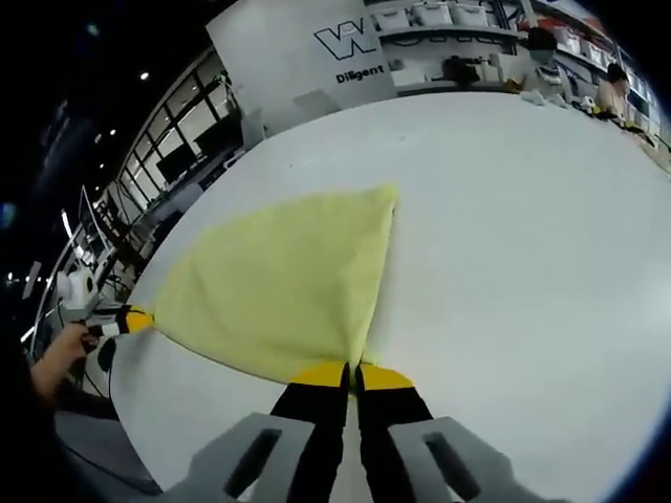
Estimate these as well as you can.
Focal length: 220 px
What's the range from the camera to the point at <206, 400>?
13.6 centimeters.
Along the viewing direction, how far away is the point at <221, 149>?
212.6 centimeters.
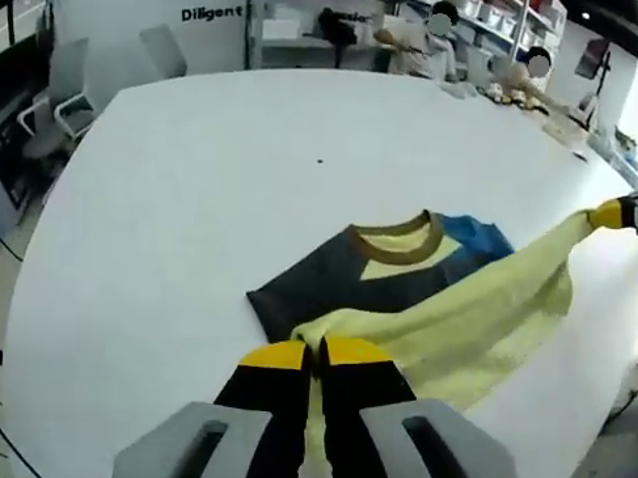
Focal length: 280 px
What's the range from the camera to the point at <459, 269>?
30.4 centimeters.
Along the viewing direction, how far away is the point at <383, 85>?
80.3 centimeters.
